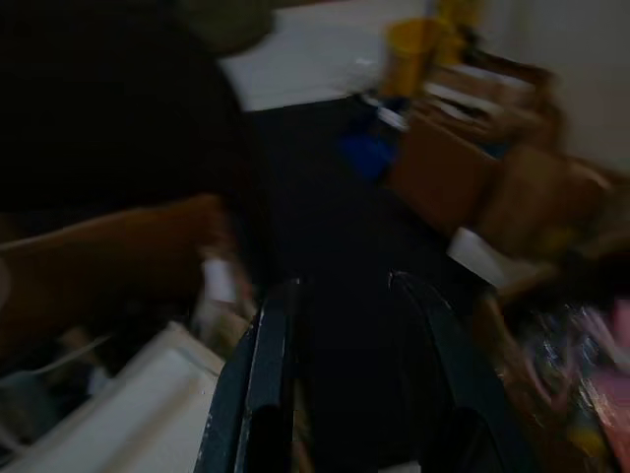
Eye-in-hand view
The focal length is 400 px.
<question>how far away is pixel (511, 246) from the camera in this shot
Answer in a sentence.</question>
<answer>I'd estimate 80.4 centimeters.</answer>
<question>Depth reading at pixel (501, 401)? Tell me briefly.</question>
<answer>Roughly 6.8 centimeters from the viewpoint.</answer>
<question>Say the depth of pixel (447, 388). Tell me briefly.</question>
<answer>Around 6.8 centimeters.</answer>
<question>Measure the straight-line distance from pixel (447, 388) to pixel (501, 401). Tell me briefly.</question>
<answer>0.9 centimeters or so.</answer>
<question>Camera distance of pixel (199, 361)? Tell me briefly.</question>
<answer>28.0 centimeters, roughly.</answer>
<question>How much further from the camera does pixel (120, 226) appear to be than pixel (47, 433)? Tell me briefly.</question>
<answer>Something like 7.9 centimeters.</answer>
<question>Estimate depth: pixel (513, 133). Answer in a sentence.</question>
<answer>The camera is 81.8 centimeters from pixel (513, 133).</answer>
